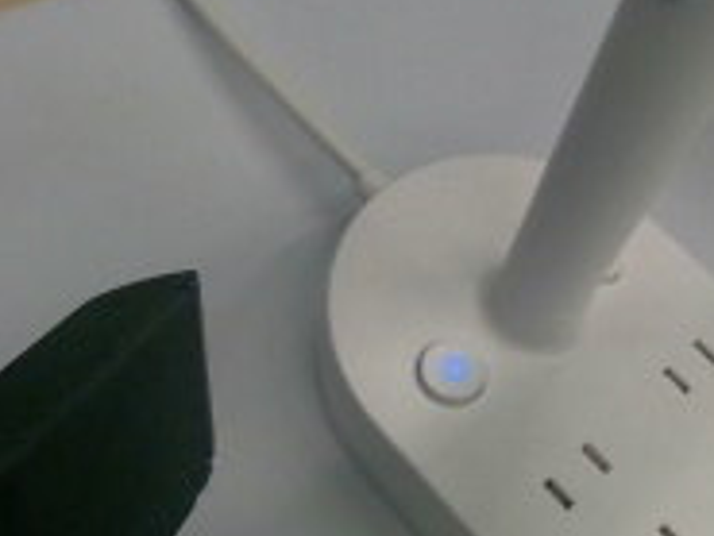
Prompt: What's the distance to the small round button at pixel column 453, row 372 from the camera position (mm)? Answer in JSON.
Response: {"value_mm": 190}

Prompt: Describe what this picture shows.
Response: A white device with a thick post, a button glowing blue, outlet slots and a pale cable sits on a light surface, with a dark green pointed shape at the lower left.

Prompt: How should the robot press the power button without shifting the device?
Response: Press straight down on the button gently with a closed fingertip, keeping clear of the outlet slots.

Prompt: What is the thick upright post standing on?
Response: The post stands on a white base with rounded edges.

